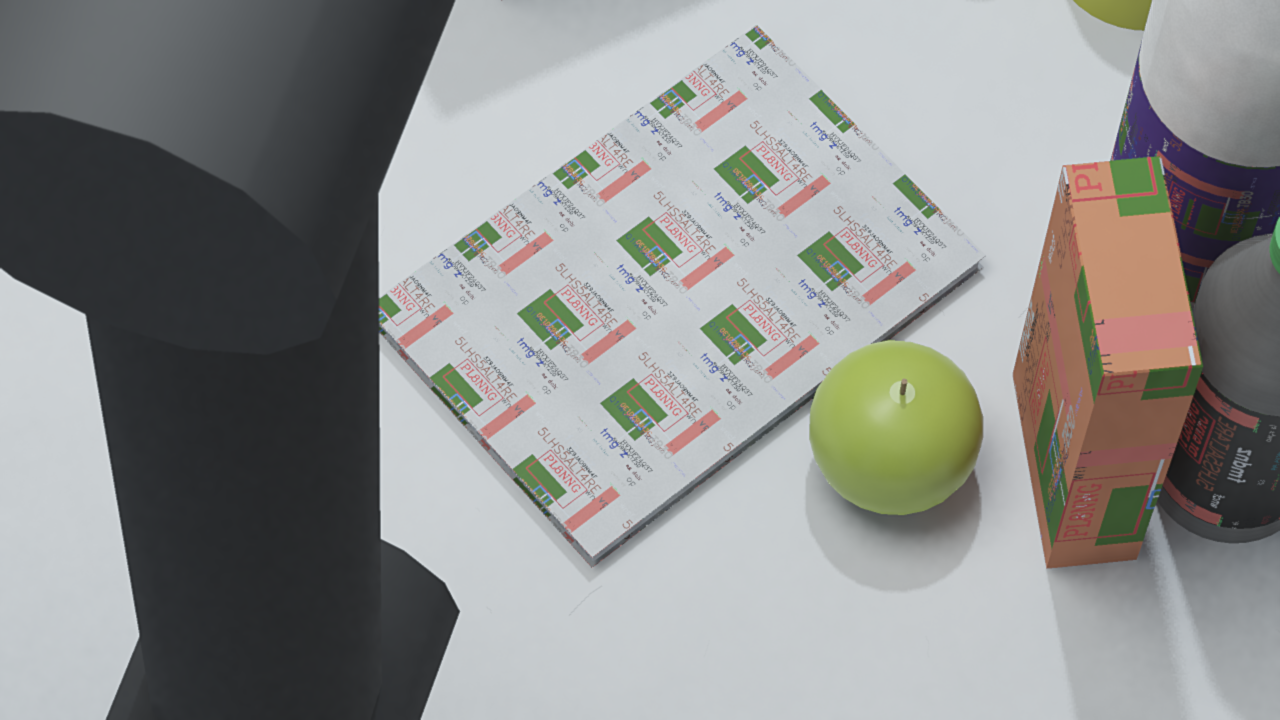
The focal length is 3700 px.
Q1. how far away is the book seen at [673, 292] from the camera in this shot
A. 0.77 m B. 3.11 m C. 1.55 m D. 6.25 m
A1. C

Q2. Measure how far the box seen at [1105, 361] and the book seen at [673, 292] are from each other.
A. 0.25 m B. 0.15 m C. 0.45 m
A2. A

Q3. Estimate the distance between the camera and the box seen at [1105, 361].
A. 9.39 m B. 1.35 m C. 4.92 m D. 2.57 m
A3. B

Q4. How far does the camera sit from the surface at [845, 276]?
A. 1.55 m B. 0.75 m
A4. A

